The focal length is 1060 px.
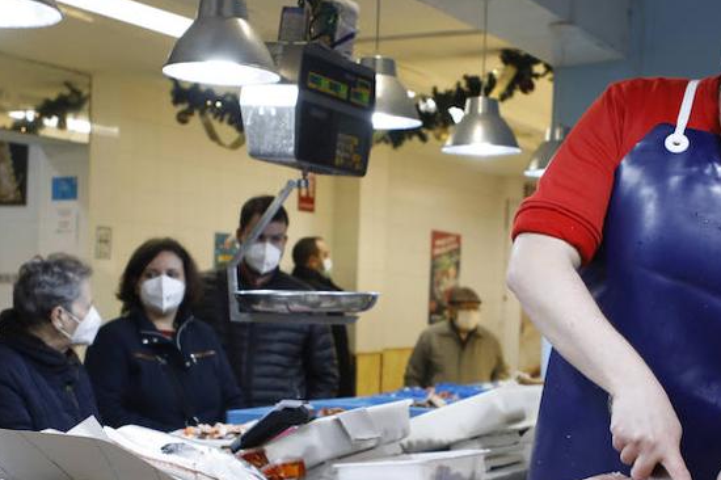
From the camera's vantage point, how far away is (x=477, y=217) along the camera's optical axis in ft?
49.0

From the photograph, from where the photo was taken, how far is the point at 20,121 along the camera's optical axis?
9.14 metres

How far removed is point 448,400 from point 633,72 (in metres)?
3.06

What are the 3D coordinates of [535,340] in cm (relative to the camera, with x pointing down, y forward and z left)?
(139, 1438, -242)

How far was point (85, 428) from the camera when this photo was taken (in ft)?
8.76

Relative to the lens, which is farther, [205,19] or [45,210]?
[45,210]

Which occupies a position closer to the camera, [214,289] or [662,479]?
[662,479]

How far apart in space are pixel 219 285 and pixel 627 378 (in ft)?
13.0

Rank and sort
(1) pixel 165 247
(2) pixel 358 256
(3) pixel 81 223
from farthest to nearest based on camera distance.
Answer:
(2) pixel 358 256
(3) pixel 81 223
(1) pixel 165 247

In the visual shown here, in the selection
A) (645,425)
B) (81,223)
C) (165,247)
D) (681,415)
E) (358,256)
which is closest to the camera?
(645,425)

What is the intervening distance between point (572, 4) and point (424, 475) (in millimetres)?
3680

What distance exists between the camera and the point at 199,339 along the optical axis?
17.4 ft

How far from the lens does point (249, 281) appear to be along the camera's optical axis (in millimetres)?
5775

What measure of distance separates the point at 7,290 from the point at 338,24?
7483 mm

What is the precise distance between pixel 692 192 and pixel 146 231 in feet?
26.6

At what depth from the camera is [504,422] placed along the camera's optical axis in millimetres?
4192

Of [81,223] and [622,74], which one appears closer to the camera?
[622,74]

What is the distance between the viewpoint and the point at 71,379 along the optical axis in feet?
14.9

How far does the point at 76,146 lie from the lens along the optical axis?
31.3 ft

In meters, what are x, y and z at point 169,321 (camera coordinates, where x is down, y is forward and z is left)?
(0.40, 5.20, 0.91)

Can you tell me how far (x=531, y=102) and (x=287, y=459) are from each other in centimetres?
894

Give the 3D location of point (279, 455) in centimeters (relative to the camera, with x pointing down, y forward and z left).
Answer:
(67, 325, 25)

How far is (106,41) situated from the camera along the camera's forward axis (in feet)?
27.5
